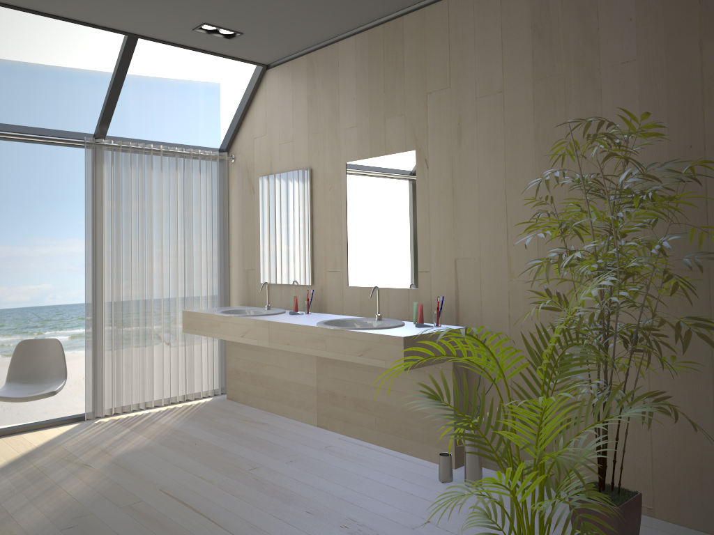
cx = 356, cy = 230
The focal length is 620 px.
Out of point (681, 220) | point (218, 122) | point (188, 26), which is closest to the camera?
point (681, 220)

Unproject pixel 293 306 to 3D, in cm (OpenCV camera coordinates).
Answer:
(-47, 56, 450)

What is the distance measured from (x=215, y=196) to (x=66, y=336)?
10.3 m

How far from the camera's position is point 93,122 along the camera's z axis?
1419 centimetres

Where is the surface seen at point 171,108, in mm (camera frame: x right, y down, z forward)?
(-4507, -2966, 14971)

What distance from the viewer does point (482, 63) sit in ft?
11.4

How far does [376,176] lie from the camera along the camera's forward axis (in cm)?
410

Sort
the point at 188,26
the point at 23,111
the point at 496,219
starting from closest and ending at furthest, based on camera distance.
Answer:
the point at 496,219 → the point at 188,26 → the point at 23,111

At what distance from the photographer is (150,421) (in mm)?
4540

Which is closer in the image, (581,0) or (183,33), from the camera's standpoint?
(581,0)

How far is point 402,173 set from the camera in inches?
155

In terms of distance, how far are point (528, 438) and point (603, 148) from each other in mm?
1539

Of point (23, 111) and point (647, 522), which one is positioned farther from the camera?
point (23, 111)

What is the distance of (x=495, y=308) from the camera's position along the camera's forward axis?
3401 mm

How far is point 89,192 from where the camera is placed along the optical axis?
4.57m

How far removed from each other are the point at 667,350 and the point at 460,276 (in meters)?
1.18

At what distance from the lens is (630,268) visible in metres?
2.35

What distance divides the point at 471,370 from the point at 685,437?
114cm

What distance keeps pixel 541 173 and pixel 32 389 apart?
11.1 ft

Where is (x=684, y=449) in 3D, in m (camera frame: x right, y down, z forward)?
(1.42, 0.95, 2.68)

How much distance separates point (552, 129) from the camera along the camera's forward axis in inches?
124

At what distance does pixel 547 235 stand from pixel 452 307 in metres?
0.75

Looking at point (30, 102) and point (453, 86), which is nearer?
point (453, 86)
